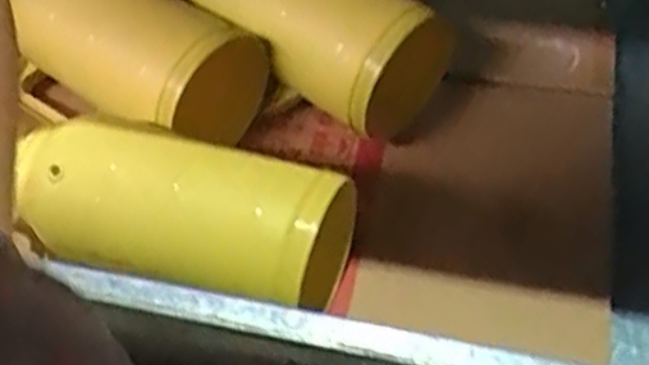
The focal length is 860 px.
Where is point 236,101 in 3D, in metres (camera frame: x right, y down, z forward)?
(-0.099, -0.091, 0.966)

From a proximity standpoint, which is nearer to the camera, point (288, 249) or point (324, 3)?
point (288, 249)

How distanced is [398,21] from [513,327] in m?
0.334

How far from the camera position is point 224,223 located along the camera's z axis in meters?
0.759

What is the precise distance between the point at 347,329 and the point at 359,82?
0.338 m

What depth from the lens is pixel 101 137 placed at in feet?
2.704

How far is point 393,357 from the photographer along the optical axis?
66.2 centimetres

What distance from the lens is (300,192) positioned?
0.753m

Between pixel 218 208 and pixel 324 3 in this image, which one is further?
pixel 324 3

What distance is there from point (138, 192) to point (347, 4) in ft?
1.010

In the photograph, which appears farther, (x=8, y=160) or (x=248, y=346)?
(x=248, y=346)

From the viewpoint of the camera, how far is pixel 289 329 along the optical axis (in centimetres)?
67.2

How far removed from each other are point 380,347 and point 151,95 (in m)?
0.367

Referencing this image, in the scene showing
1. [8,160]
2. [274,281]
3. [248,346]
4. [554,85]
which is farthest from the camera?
[554,85]

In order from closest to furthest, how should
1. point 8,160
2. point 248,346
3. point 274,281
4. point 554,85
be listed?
point 8,160 → point 274,281 → point 248,346 → point 554,85

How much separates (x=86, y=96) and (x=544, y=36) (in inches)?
21.98

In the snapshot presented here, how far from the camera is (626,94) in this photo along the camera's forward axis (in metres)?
1.066

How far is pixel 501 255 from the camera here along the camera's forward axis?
955mm

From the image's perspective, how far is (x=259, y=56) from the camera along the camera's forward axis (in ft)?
3.119

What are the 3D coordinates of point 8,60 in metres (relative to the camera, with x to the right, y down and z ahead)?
(-0.145, -0.056, 0.389)

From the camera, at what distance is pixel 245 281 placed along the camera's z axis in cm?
73.6

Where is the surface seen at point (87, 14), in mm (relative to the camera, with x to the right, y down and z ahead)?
(-258, -182, 925)

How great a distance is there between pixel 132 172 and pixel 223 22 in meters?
0.244
